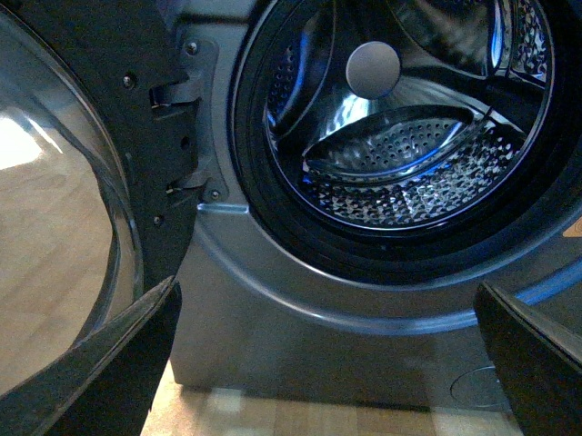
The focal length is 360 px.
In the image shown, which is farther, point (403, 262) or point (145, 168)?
point (403, 262)

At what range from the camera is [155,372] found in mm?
86

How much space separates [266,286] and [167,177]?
0.664 feet

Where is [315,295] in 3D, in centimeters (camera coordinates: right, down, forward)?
(3.1, 9.2, 46.4)

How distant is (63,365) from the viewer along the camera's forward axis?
65 millimetres

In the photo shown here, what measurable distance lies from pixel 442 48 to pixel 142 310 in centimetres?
77.1

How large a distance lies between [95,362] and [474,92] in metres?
0.83

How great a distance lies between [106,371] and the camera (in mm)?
66

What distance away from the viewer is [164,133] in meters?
0.30

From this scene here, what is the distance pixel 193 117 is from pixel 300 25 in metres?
0.12

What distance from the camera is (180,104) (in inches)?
12.45

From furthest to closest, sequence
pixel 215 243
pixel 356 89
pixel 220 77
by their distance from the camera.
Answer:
1. pixel 356 89
2. pixel 215 243
3. pixel 220 77

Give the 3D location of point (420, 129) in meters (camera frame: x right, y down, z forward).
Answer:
(0.278, -0.201, 0.772)

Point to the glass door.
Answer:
(64, 226)

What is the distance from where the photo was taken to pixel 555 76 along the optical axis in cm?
36.6

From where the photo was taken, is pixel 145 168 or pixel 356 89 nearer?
pixel 145 168

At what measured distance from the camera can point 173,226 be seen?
0.35 metres

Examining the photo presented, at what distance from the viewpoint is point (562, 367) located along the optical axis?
7.0cm
